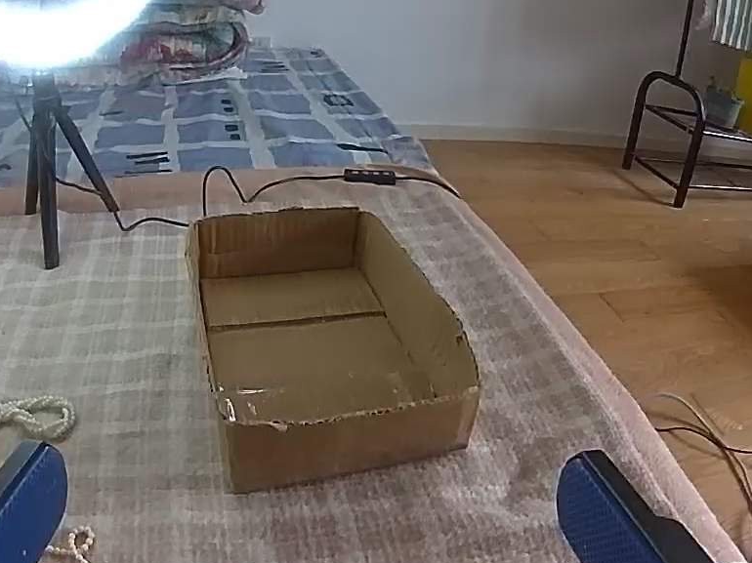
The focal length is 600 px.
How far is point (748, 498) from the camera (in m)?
0.698
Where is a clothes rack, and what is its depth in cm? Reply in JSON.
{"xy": [694, 132], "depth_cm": 153.9}
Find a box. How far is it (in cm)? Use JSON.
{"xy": [342, 366], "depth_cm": 45.9}
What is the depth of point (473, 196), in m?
1.610
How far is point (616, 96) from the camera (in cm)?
201.2
